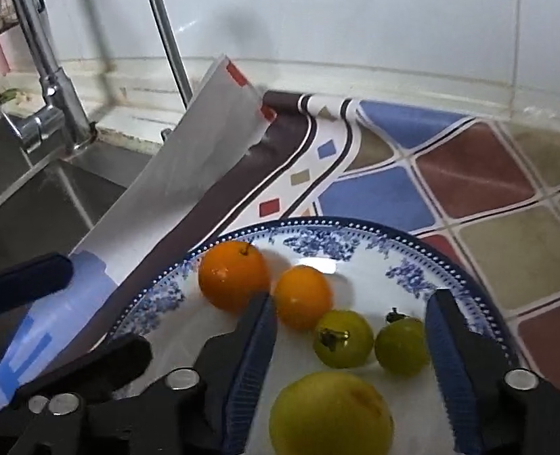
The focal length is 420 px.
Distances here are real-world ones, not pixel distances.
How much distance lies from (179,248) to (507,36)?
10.62 inches

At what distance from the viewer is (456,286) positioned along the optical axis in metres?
0.200

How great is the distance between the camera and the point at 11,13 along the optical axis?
1.633 feet

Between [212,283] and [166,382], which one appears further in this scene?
[212,283]

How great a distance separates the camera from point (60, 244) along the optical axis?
37.3cm

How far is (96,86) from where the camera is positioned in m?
0.549

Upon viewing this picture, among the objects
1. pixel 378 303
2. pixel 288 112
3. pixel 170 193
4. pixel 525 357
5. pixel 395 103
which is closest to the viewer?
pixel 525 357

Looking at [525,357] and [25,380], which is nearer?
[525,357]

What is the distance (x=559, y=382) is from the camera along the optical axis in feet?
0.517

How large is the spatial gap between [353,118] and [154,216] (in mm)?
168

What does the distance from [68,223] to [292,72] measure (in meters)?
0.271

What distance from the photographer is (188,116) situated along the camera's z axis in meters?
0.297

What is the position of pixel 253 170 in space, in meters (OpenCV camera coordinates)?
(-0.022, -0.045, 0.336)

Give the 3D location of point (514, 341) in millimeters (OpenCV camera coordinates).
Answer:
(116, 61, 182)

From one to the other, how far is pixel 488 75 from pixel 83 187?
41.5 centimetres

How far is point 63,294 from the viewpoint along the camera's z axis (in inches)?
11.25

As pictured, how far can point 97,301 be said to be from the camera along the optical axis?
28.4 cm

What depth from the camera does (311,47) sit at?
321 millimetres

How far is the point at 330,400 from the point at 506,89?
0.769ft

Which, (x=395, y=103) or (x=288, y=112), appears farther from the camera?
(x=288, y=112)

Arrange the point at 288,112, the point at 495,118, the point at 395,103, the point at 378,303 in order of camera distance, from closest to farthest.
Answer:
the point at 378,303
the point at 495,118
the point at 395,103
the point at 288,112

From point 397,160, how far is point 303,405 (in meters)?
0.213

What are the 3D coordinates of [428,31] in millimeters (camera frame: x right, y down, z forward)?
(100, -136, 253)
